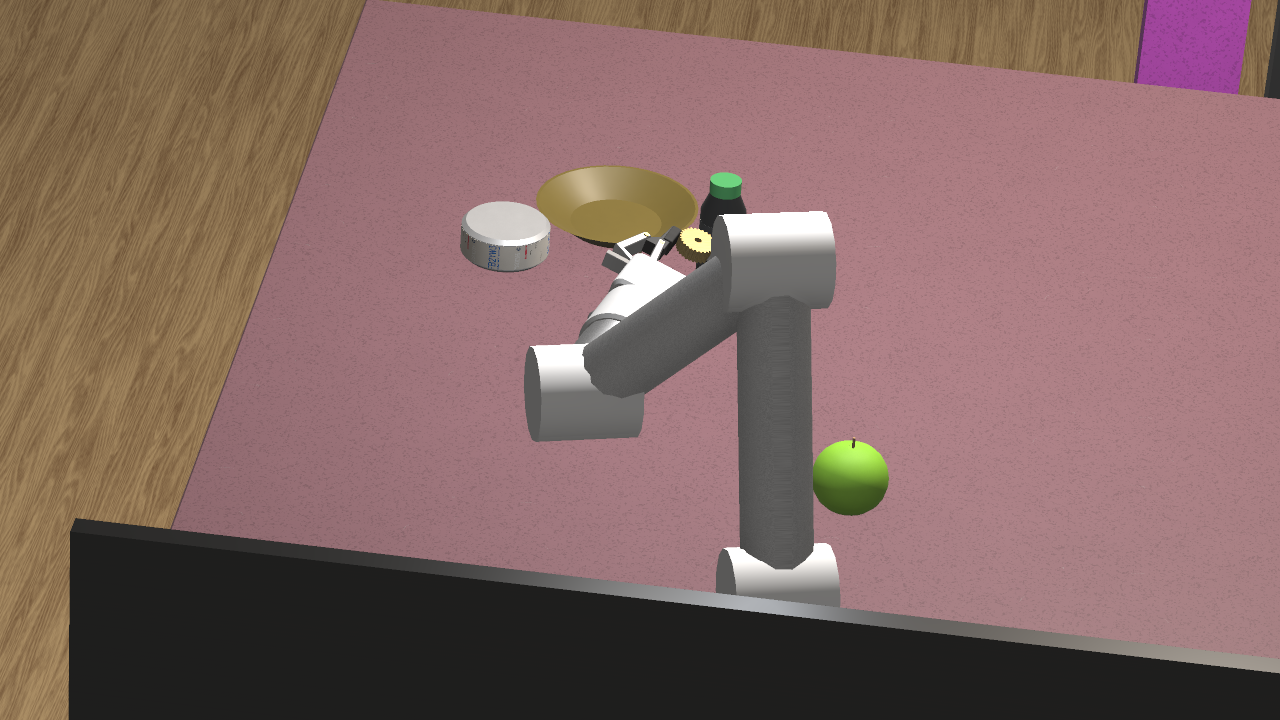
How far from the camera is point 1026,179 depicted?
486.8cm

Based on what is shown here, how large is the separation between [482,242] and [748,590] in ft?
2.53

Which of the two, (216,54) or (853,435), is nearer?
(853,435)

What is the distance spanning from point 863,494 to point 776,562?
31.8cm

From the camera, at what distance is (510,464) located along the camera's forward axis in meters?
4.33

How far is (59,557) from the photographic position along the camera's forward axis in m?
5.65

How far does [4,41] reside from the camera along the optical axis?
6.77 m

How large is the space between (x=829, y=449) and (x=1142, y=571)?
0.962ft

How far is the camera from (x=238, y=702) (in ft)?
12.60

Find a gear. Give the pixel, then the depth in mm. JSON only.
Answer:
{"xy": [694, 245], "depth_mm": 4239}

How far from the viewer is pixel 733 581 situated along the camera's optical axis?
12.979 ft

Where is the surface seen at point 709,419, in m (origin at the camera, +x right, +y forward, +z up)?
(0.063, 4.424, -0.054)

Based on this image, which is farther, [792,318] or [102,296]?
[102,296]

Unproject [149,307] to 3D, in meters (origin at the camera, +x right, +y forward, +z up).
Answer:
(-0.620, 6.158, 0.066)

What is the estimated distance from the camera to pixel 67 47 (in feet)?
22.19

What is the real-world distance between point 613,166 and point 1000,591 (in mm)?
773

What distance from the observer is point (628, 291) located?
4.12 m

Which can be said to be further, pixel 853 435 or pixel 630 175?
pixel 630 175
